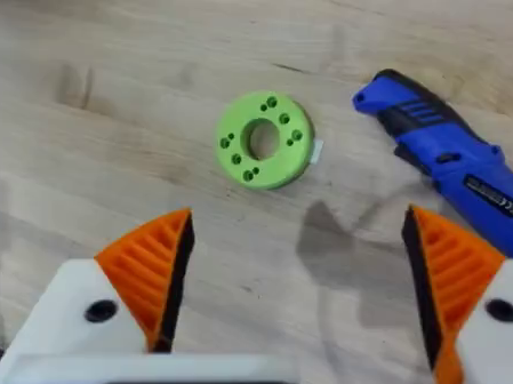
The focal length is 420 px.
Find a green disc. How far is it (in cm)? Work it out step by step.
Position in the image: (261, 106)
Endpoints: (216, 140), (312, 140)
Apparent span = 312 − 216 = 96 px
True span ≈ 9.0 cm
Distance from the camera = focal length × true span / apparent span = 420 × 9.0 / 96 = 39.4 cm
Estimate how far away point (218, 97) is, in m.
0.410
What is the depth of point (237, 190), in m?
0.404
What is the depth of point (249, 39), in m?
0.402
